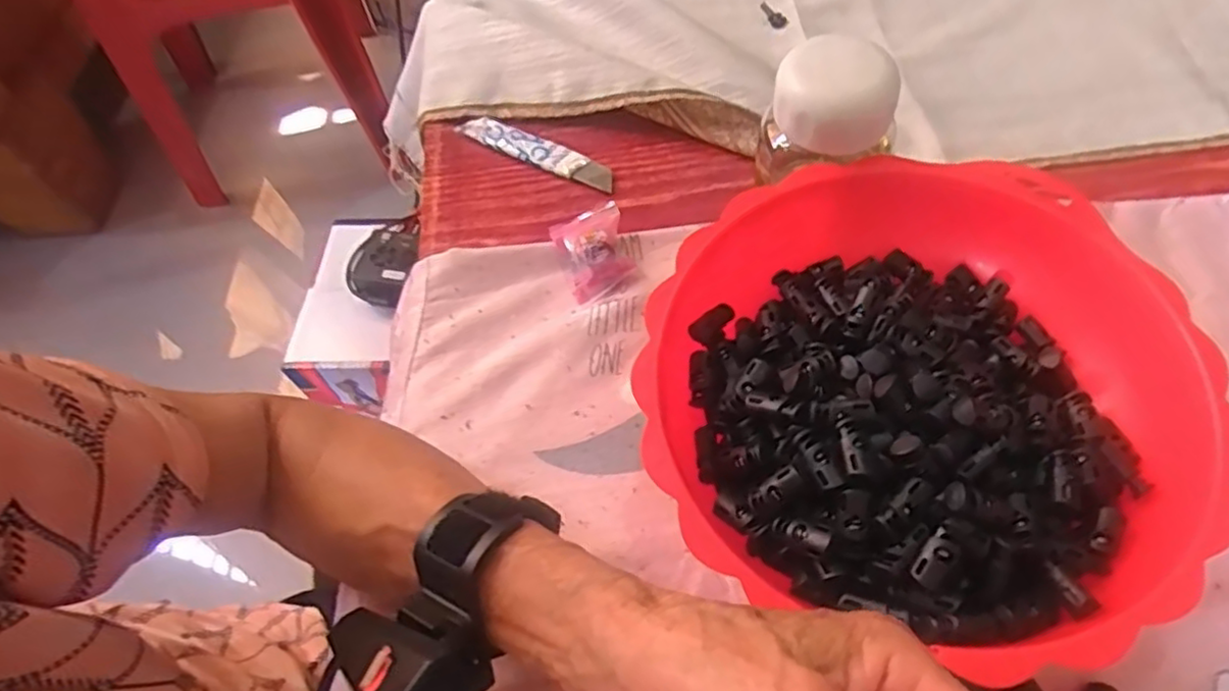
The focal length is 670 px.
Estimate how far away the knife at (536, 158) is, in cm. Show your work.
Edge pixels: (464, 123), (613, 182)
Actual size across the view: about 10.7 cm
Size in the image = sqrt((613 - 464)^2 + (182 - 123)^2) = 160 px
Depth = focal length * actual size / size in the image = 670 * 10.7 / 160 = 44.8 cm
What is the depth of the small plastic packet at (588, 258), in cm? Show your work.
Edge pixels: (581, 214), (612, 291)
Actual size across the view: about 4.9 cm
Size in the image = sqrt((612 - 581)^2 + (291 - 214)^2) = 83 px
Depth = focal length * actual size / size in the image = 670 * 4.9 / 83 = 39.6 cm
